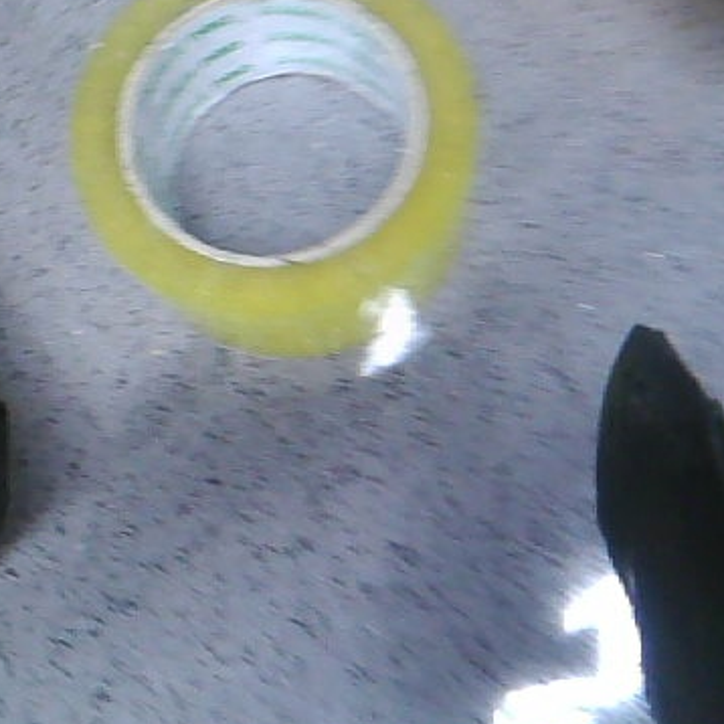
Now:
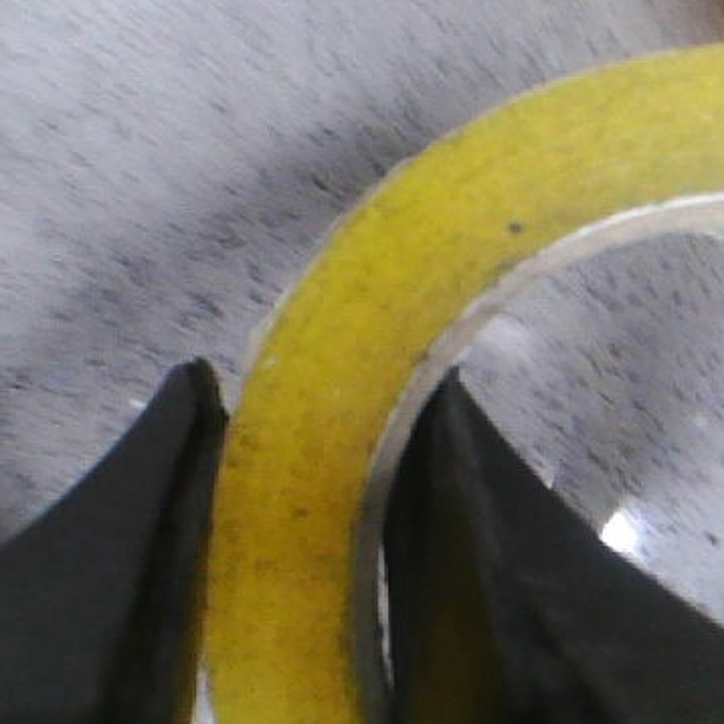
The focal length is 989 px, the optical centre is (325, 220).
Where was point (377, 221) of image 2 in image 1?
moved
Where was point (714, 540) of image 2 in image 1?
hidden
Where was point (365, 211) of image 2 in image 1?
moved
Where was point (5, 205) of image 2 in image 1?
out of view
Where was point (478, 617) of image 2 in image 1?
on the gripper
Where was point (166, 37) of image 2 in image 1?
out of view
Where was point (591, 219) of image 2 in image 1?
moved
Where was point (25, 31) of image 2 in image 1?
out of view
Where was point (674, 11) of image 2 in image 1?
out of view
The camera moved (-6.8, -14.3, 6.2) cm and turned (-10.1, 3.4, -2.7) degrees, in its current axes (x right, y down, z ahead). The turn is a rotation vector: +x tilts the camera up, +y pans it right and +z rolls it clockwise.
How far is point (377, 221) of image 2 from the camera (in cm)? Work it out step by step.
Match in image 1: it moved, so can't triangulate
Estimated depth ≈ 10.2 cm
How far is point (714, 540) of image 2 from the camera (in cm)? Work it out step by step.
Match in image 1: hidden, so can't triangulate
Estimated depth ≈ 23.7 cm
